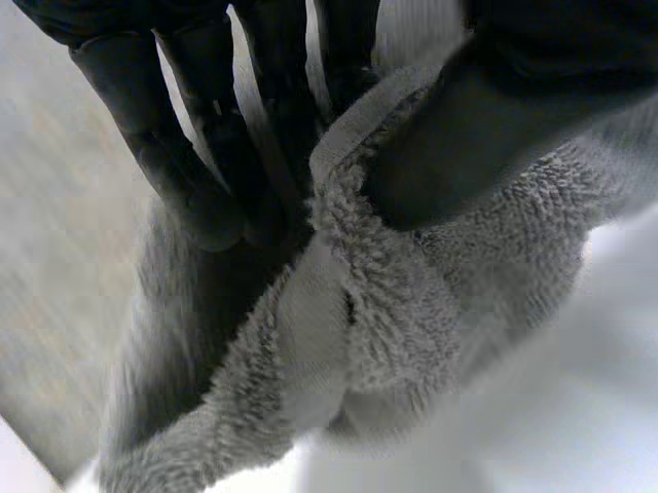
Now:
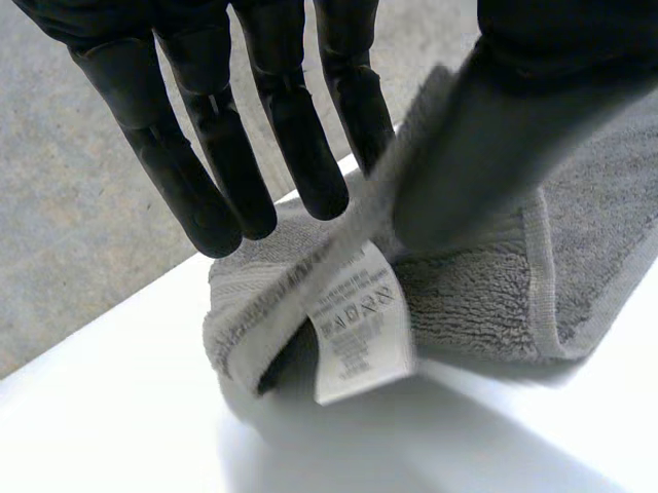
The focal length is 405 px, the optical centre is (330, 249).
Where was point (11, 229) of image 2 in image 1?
[118, 317]
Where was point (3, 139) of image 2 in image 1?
[116, 237]
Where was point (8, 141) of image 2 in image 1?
[119, 239]
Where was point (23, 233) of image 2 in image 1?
[127, 321]
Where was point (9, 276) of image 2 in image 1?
[115, 360]
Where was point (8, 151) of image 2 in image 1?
[119, 248]
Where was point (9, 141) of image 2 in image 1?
[120, 239]
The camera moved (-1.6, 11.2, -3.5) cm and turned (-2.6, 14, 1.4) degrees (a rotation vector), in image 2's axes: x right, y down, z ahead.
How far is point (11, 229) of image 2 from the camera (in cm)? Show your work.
Match in image 1: (118, 317)
Lens distortion: small
With the camera's turn undone = (118, 317) rotated by (2.6, -14, -1.4) degrees = (-25, 316)
Shift in y = 316 - 229 = 87 px
Pixels from centre = 316 - 249 = 67 px
Depth = (focal length * move down - pixels from centre * move ahead) / shift = (405 * 11.2 - 67 * (-3.5)) / 87 = (4536 - (-234.5)) / 87 = 4770.5 / 87 = 54.8 cm
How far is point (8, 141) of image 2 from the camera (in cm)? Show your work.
Match in image 1: (119, 239)
Lens distortion: small
With the camera's turn undone = (119, 239) rotated by (2.6, -14, -1.4) degrees = (-30, 224)
Shift in y = 224 - 141 = 83 px
Pixels from centre = 224 - 249 = -25 px
Depth = (focal length * move down - pixels from centre * move ahead) / shift = (405 * 11.2 - (-25) * (-3.5)) / 83 = (4536 - 87.5) / 83 = 4448.5 / 83 = 53.6 cm
